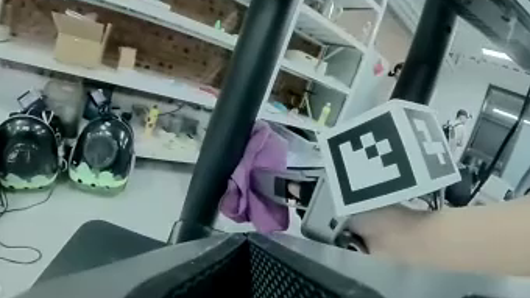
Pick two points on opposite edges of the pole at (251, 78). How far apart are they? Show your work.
Actual span: about 4.9 cm
Edge pixels: (226, 70), (269, 85)
Span in pixels = sqrt((269 - 226)^2 + (85 - 70)^2) = 46 px
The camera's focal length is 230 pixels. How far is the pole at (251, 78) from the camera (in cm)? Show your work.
Depth = focal length * actual span / span in pixels = 230 * 4.9 / 46 = 24.5 cm
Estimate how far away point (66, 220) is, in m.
0.886
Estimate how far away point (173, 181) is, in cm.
158.0
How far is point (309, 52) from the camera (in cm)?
260.3
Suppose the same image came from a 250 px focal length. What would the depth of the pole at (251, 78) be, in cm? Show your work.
Depth = focal length * actual span / span in pixels = 250 * 4.9 / 46 = 26.6 cm
